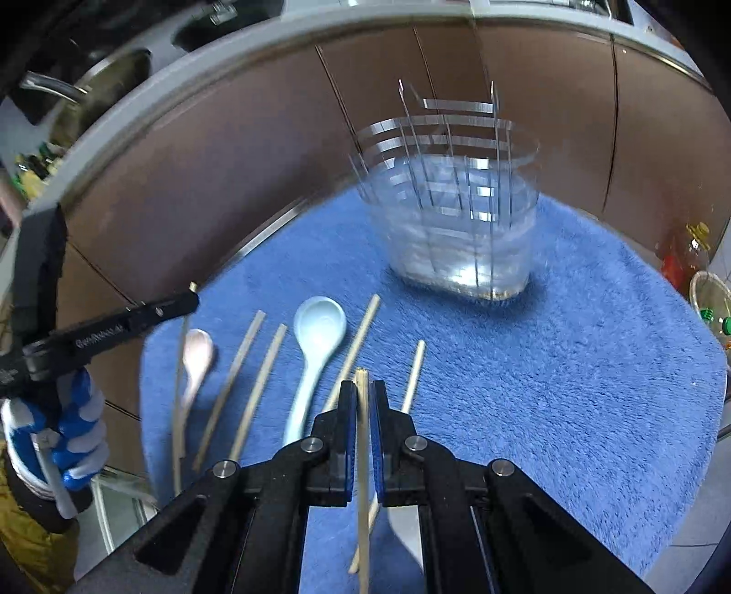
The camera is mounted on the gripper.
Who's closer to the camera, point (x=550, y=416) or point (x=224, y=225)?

point (x=550, y=416)

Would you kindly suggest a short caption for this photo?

Robot gripper picking up a chopstick

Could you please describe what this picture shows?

A black gripper holds a thin stick above a blue cloth scattered with more sticks and spoons, with a clear basket-like container further back and another gripper held by a gloved hand on the left.

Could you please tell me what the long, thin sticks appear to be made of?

Wood or bamboo

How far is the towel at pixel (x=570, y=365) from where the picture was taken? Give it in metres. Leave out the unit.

0.170

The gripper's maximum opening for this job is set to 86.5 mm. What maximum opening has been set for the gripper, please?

86.5 mm

